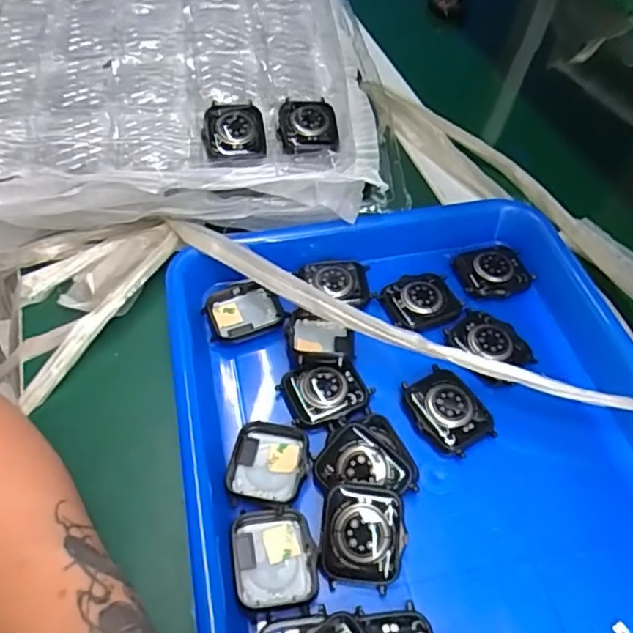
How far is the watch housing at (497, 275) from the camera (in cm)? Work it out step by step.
Endpoints: (454, 274), (531, 274)
Actual size ≈ 4.9 cm
Size in pixels = 531 − 454 = 77 px
Focal length ≈ 570 px
Distance = focal length × actual size ÷ size in pixels = 570 × 4.9 ÷ 77 = 36.3 cm
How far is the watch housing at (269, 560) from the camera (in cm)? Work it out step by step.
Endpoints: (274, 510), (274, 610)
Actual size ≈ 4.7 cm
Size in pixels = 610 − 510 = 100 px
Distance = focal length × actual size ÷ size in pixels = 570 × 4.7 ÷ 100 = 26.8 cm
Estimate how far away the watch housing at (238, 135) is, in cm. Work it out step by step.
Endpoints: (201, 132), (265, 132)
Actual size ≈ 4.0 cm
Size in pixels = 265 − 201 = 64 px
Distance = focal length × actual size ÷ size in pixels = 570 × 4.0 ÷ 64 = 35.6 cm
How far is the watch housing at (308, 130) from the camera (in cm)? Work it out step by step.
Endpoints: (277, 128), (337, 128)
Actual size ≈ 3.9 cm
Size in pixels = 337 − 277 = 60 px
Distance = focal length × actual size ÷ size in pixels = 570 × 3.9 ÷ 60 = 37.0 cm
